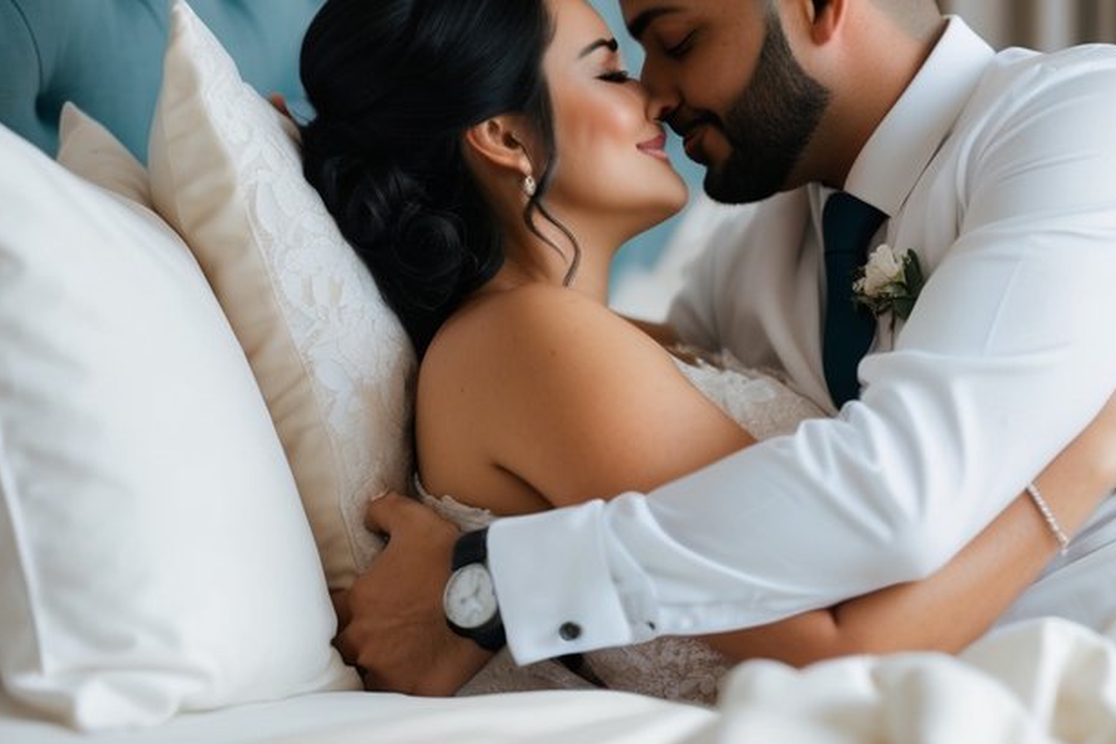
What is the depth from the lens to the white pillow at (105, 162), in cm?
178.2
